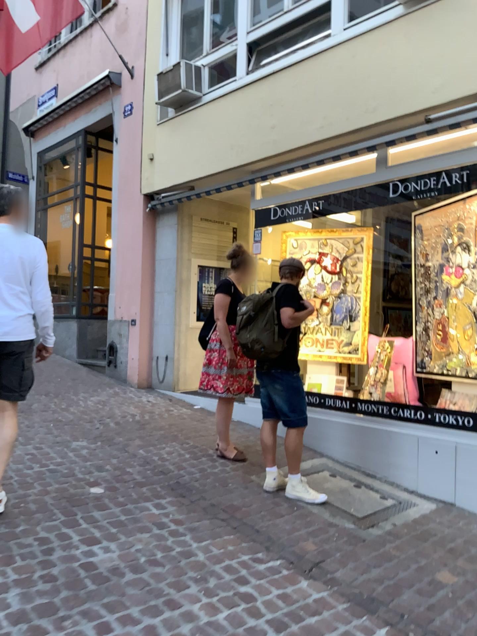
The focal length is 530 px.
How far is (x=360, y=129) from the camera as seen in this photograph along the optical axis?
14.1 ft

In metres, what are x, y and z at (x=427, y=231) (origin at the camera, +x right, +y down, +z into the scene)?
(1.65, -0.70, 4.61)

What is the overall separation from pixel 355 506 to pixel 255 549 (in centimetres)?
98

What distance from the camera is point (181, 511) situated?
127 inches

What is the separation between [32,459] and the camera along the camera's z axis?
3.59 metres

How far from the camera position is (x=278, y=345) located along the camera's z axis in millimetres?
3695

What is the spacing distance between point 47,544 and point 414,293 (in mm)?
3539

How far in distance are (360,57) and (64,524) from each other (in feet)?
13.2

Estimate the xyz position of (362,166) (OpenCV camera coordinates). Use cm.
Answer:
(106, -123, 450)

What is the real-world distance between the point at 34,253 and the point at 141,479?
1.66 metres

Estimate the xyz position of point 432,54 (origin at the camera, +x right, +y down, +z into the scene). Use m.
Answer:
(1.42, -1.86, 3.86)

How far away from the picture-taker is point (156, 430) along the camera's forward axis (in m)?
4.77

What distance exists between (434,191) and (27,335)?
3.12 meters

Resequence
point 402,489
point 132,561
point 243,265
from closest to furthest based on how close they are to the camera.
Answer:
point 132,561, point 402,489, point 243,265

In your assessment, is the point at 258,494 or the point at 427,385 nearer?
the point at 258,494

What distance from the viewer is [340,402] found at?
4672mm

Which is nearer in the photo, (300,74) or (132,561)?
(132,561)

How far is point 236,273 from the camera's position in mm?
4418

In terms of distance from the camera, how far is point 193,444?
14.7 feet

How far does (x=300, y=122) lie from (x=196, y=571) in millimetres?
3721

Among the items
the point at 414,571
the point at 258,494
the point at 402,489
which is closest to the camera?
the point at 414,571

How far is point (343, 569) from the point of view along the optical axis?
9.21 feet

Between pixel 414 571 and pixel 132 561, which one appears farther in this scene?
pixel 414 571
